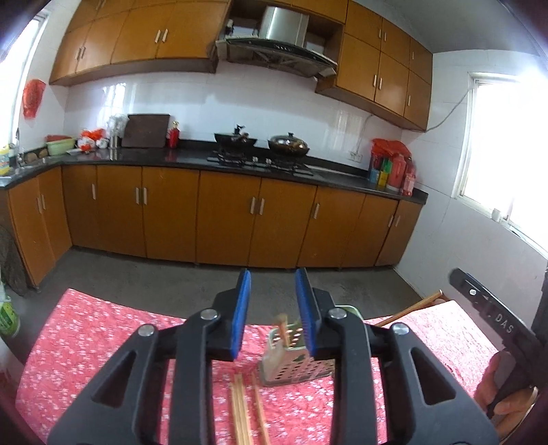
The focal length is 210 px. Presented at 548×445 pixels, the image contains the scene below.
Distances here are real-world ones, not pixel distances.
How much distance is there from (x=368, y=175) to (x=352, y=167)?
18.4cm

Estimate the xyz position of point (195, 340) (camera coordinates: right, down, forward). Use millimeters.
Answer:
(-27, 40, 61)

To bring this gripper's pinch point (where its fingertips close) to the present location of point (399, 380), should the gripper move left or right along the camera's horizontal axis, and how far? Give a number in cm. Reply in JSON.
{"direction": "right", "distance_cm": 4.1}

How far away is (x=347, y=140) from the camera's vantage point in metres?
1.82

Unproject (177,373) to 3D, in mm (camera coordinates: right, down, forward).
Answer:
(-29, 45, 46)

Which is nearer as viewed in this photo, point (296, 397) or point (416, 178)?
point (296, 397)

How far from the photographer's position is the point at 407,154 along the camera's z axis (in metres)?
1.72

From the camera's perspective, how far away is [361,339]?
0.196 feet

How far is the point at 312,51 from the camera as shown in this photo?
1051mm

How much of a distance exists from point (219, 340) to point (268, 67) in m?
1.92

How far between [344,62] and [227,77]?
944mm

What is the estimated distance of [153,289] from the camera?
1143 millimetres

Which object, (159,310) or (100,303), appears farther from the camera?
(159,310)

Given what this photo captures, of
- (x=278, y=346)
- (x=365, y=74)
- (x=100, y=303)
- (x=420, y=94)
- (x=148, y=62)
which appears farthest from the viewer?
(x=420, y=94)

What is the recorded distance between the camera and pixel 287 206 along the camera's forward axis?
1372 mm

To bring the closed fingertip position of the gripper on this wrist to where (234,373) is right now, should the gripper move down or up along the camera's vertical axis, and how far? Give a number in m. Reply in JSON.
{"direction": "down", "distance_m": 0.216}

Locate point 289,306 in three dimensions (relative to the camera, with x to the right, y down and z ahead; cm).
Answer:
(10.3, 53.9, 130.0)

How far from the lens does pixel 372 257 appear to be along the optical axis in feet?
5.72

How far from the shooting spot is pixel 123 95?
1.24 metres

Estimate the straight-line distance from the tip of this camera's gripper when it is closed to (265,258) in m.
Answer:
1.41

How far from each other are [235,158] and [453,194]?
1.81 metres

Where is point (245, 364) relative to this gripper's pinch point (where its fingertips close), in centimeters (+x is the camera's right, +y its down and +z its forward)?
(-4.8, 20.9, 17.2)

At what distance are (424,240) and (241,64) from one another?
88.16 inches

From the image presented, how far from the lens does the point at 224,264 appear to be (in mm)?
1480

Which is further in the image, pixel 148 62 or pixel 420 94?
pixel 420 94

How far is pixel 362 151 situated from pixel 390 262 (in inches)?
44.81

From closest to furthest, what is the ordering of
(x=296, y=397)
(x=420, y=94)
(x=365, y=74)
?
(x=296, y=397) < (x=365, y=74) < (x=420, y=94)
